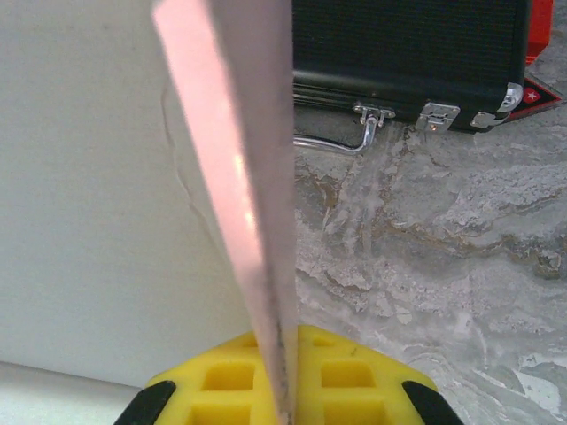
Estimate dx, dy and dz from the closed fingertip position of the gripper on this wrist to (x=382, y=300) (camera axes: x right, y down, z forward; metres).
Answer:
(0.080, 0.037, 0.193)

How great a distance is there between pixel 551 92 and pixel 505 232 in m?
0.14

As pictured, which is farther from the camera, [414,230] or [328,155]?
[328,155]

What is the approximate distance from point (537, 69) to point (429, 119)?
132 mm

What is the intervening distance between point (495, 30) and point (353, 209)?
0.575ft

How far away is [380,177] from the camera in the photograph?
12.25 inches

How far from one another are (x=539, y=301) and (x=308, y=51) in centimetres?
27.2

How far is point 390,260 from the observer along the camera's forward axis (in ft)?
0.96

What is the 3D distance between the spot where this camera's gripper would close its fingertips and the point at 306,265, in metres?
0.21

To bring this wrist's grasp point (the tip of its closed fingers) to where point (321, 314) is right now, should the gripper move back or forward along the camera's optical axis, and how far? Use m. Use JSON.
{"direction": "forward", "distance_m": 0.196}

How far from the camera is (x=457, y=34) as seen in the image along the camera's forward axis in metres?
0.27

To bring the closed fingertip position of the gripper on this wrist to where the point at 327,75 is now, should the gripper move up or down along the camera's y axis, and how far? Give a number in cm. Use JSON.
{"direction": "up", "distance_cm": 14.5}

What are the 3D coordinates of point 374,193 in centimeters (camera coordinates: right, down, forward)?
(8.0, -1.7, 30.8)

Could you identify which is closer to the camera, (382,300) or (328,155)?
(382,300)

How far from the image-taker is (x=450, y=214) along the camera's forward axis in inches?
11.67

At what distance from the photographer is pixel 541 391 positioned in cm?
25.8

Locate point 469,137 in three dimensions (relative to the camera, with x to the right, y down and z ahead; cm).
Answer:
(16.7, -6.8, 31.0)

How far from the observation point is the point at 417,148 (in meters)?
0.31

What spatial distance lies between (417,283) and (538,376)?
10.8cm

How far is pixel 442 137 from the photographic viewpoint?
31.3 cm

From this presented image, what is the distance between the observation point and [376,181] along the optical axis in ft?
1.02

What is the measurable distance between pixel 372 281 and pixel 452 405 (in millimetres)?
109

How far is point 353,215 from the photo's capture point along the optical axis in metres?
0.31

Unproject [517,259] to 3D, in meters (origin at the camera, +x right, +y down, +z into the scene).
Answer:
(0.191, 0.039, 0.281)

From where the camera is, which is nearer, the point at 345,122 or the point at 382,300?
the point at 382,300
